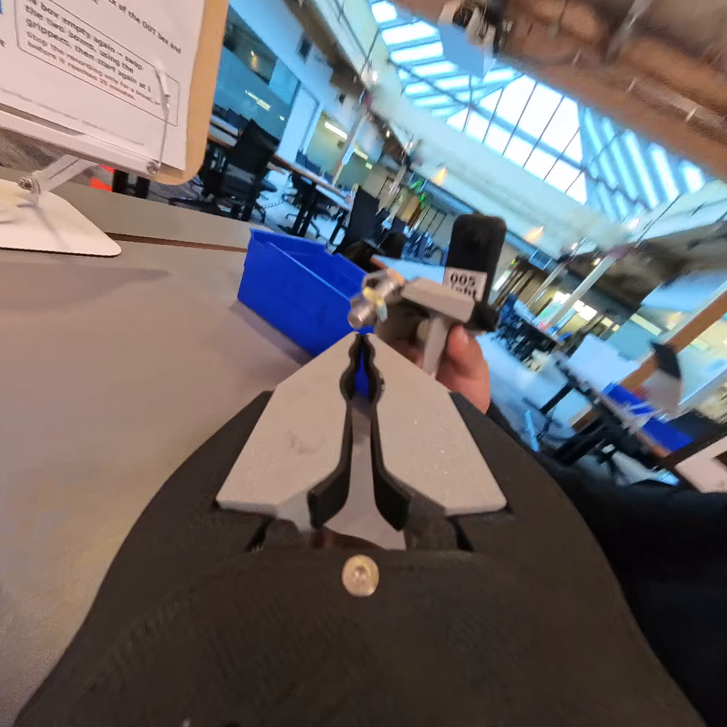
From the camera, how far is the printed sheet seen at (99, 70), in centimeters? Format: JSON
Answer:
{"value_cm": 27}
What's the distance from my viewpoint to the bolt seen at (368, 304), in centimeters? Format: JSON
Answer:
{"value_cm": 14}
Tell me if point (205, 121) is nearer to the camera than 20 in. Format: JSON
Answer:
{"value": true}
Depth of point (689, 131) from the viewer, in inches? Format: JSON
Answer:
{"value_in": 118}
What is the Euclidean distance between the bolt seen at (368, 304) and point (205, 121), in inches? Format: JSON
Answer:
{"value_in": 15}
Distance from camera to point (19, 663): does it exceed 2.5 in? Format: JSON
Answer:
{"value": true}
